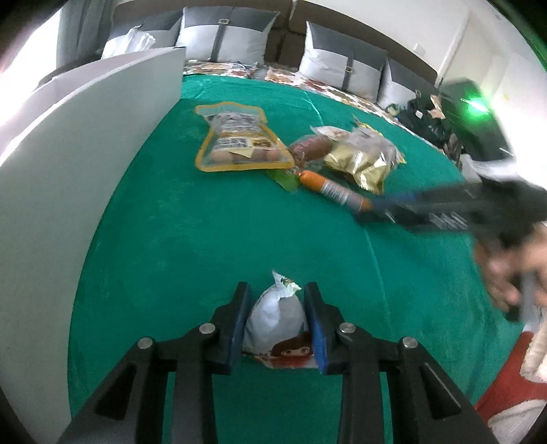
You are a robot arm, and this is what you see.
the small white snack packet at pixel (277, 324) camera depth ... 8.9 cm
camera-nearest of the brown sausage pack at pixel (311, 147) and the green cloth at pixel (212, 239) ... the green cloth
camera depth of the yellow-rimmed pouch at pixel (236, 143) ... 18.9 cm
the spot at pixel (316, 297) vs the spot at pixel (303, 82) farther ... the spot at pixel (303, 82)
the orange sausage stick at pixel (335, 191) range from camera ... 19.3 cm
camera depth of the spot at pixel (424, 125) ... 99.2 cm
